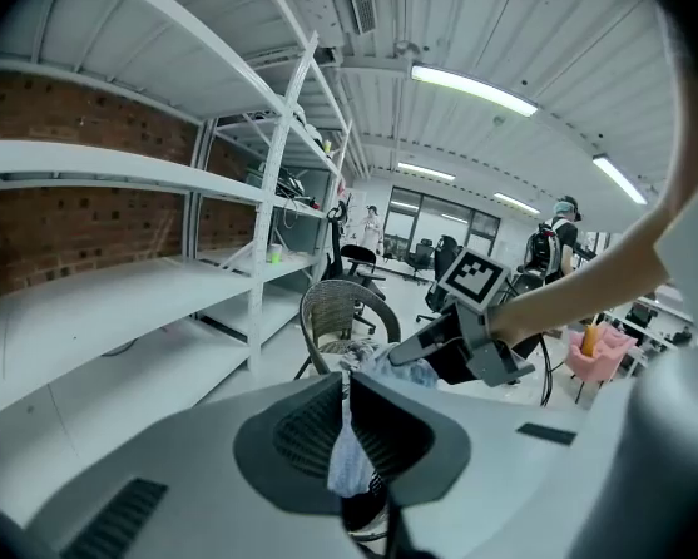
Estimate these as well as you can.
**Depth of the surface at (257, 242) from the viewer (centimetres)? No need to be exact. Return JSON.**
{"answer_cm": 83}

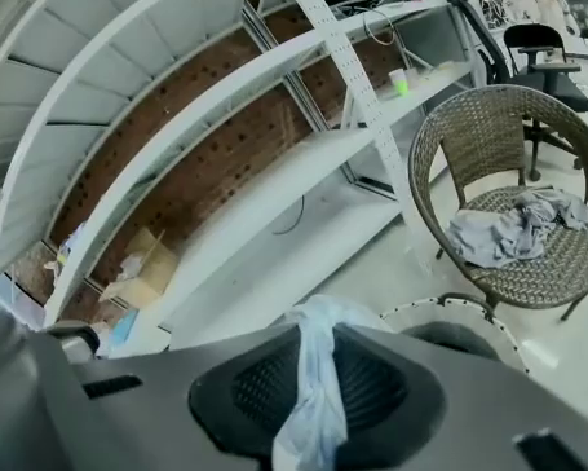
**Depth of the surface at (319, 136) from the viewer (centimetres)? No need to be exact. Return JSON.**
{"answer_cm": 103}

